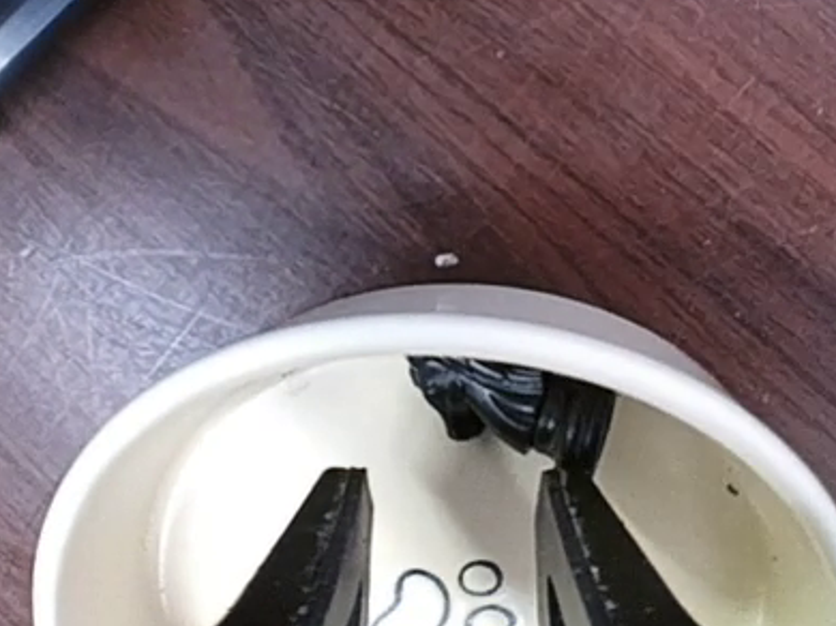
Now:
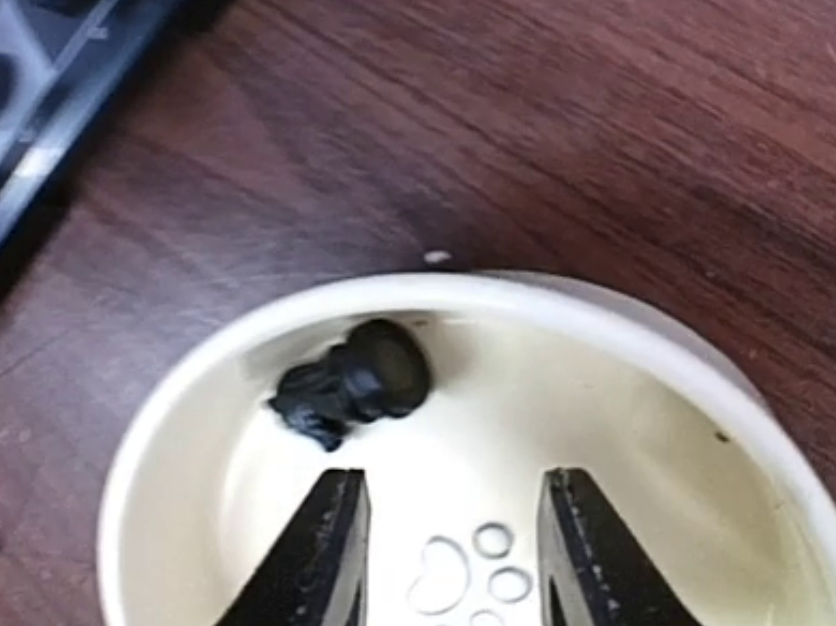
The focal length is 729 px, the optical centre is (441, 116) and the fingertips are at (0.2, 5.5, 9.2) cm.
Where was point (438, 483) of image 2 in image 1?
[422, 513]
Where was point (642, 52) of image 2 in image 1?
[703, 67]
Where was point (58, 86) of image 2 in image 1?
out of view
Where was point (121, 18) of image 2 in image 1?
out of view
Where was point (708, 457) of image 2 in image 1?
[718, 504]
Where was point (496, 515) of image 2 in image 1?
[485, 553]
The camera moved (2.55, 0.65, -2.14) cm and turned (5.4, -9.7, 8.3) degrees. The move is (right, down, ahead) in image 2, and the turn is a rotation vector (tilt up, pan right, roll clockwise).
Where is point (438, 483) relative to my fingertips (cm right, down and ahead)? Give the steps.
Same point in image 1: (422, 513)
Lens distortion: significant, but it mostly cancels in the depth
With the camera's turn undone = (422, 513) rotated by (-5.4, 9.7, -8.3) degrees = (616, 604)
Parallax in x = 616 - 438 = 178 px
Pixels from centre = 616 - 441 = 175 px
Depth = (focal length * move right - pixels from centre * move ahead) / parallax = (729 * 2.55 - 175 * (-2.14)) / 178 = (1858.95 - (-374.5)) / 178 = 2233.45 / 178 = 12.5 cm
Right of the camera: about -0.1 cm
Down from the camera: about 6.9 cm
From the fingertips = (right, down, depth) - fingertips = (-0.1, 6.9, 12.5) - (0.2, 5.5, 9.2) = (-0.3, 1.4, 3.3) cm
Between the fingers? no
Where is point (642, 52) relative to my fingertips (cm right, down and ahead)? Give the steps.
Same point in image 1: (703, 67)
Lens distortion: small
With the camera's turn undone = (703, 67) rotated by (-5.4, 9.7, -8.3) degrees = (845, 85)
Parallax in x = 845 - 642 = 203 px
Pixels from centre = 845 - 441 = 404 px
Depth = (focal length * move right - pixels from centre * move ahead) / parallax = (729 * 2.55 - 404 * (-2.14)) / 203 = (1858.95 - (-864.56)) / 203 = 2723.51 / 203 = 13.4 cm
Right of the camera = (x - centre x) * depth / focal length = (642 - 441) * 13.4 / 729 = 3.7 cm
Down from the camera = (y - centre y) * depth / focal length = (52 - 116) * 13.4 / 729 = -1.2 cm
From the fingertips = (right, down, depth) - fingertips = (3.7, -1.2, 13.4) - (0.2, 5.5, 9.2) = (3.5, -6.7, 4.2) cm
Between the fingers? no
